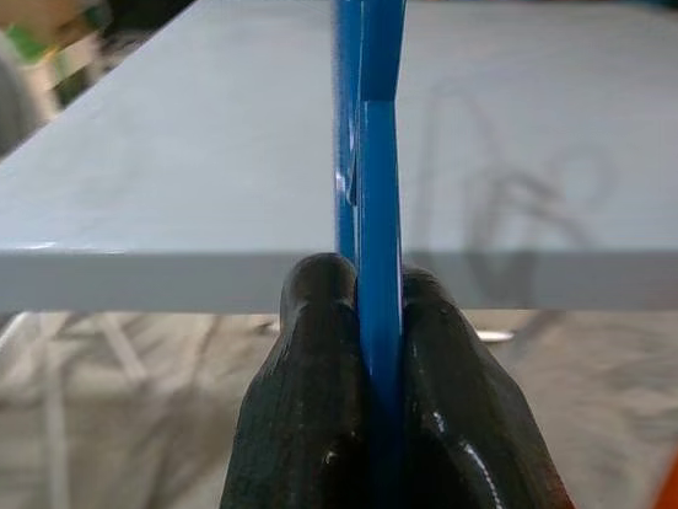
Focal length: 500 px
How much distance separates the camera from the surface at (618, 219)?
(A) 0.281 metres
(B) 0.147 metres
A
How much distance separates the camera from the blue bar near (375, 208)?
(A) 0.041 metres
(B) 0.153 metres
(C) 0.297 metres
(D) 0.079 metres
D
How much distance separates the camera from the surface at (389, 327)?
(A) 0.015 metres
(B) 0.032 metres
(C) 0.152 metres
(D) 0.070 metres
D
How much distance separates the camera from the surface at (41, 255)?
(A) 0.528 metres
(B) 0.055 metres
(C) 0.249 metres
(D) 0.117 metres
C
How much distance separates the camera from the surface at (163, 43)?
(A) 0.205 metres
(B) 0.608 metres
(C) 0.423 metres
(D) 0.294 metres
B
